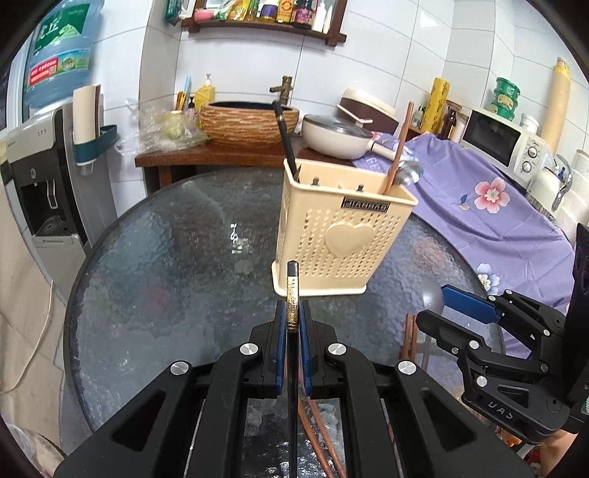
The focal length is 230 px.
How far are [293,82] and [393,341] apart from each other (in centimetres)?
113.4

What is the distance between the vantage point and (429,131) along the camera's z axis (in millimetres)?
956

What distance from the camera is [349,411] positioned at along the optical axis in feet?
0.164

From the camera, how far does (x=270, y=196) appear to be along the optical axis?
0.486 meters

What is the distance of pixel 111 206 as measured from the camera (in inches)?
27.11

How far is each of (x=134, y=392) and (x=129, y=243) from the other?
24.1cm

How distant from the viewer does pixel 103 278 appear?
0.784 feet

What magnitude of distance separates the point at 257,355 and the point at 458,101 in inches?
58.54

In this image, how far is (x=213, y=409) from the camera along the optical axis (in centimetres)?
4.9

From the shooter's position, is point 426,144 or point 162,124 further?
point 426,144

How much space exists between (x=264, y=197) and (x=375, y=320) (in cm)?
33.6

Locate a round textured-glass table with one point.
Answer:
(154,294)

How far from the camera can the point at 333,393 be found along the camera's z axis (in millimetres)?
66

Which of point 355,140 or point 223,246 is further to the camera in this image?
point 355,140

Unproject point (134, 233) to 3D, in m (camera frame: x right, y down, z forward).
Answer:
(-0.276, -0.024, 0.321)

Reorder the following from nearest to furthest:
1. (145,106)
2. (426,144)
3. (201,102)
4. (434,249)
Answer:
(434,249)
(145,106)
(201,102)
(426,144)

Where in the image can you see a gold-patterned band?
[293,305]

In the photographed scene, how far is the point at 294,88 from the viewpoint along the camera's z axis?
91.3cm

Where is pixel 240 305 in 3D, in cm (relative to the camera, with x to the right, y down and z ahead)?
(-6.5, 7.1, 26.5)
